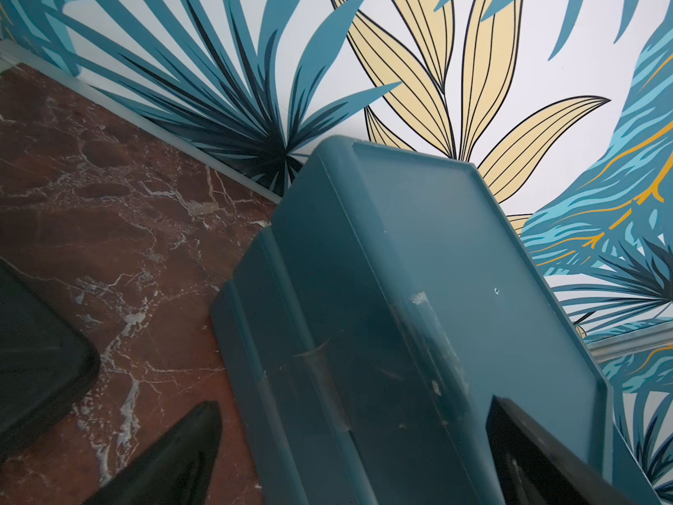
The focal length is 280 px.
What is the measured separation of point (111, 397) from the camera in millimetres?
225

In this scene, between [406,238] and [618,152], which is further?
[618,152]

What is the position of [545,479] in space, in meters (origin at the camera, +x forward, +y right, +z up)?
(0.065, 0.051, -0.051)

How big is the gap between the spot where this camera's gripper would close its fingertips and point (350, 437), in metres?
0.070

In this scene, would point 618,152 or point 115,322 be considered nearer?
point 115,322

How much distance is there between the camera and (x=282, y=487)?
0.209 meters

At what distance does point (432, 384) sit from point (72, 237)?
30.9 centimetres

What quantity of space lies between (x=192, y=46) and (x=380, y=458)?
0.386 meters

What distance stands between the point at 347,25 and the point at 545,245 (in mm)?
448

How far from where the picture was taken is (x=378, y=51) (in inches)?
11.50

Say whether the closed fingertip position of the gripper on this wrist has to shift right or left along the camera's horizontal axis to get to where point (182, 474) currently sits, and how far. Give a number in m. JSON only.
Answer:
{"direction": "left", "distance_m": 0.048}

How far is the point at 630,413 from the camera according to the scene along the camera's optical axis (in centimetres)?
61.5

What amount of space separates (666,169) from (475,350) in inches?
18.17

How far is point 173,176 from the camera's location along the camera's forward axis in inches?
13.36

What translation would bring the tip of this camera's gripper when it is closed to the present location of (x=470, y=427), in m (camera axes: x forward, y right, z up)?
(0.007, 0.043, -0.010)

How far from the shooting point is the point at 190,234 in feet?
1.048

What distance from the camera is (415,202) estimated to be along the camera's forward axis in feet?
0.527

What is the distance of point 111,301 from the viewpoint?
25.3 cm

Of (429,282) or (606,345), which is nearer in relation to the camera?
(429,282)

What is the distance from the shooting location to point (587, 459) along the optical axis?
0.142 m

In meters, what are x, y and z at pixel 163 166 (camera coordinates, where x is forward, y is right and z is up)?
(0.338, -0.197, 0.093)

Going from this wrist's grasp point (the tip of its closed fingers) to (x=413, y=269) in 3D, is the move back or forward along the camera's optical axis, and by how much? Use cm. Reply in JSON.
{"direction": "forward", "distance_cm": 2.9}

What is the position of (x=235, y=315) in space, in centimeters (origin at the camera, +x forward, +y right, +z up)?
(23.3, -8.0, -4.7)

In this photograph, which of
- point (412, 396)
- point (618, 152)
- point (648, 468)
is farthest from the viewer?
point (648, 468)

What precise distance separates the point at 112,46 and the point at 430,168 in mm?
364

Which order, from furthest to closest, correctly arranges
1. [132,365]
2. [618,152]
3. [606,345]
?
1. [606,345]
2. [618,152]
3. [132,365]

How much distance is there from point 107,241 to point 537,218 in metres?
0.552
